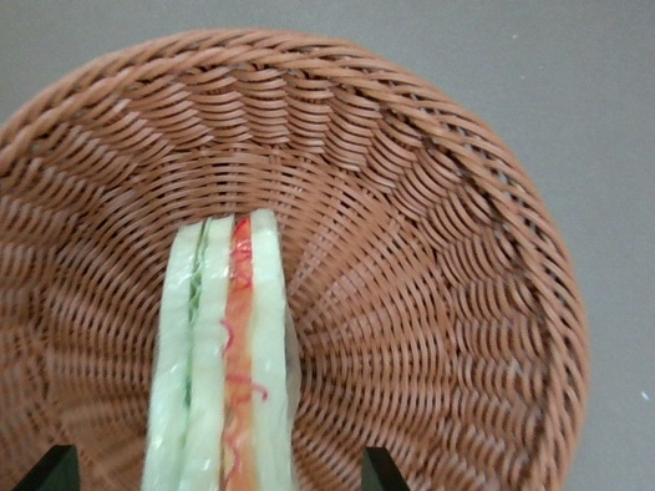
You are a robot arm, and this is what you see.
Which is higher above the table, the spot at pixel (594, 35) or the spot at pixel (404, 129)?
the spot at pixel (404, 129)

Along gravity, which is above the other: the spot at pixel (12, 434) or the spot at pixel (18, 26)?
the spot at pixel (12, 434)

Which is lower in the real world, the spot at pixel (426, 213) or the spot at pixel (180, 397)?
the spot at pixel (426, 213)

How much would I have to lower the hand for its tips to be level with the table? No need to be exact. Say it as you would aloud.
ten centimetres

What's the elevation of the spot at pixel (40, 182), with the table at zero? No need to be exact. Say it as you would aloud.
four centimetres

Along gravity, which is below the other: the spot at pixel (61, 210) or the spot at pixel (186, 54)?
the spot at pixel (61, 210)

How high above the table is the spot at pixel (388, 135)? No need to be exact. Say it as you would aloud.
four centimetres

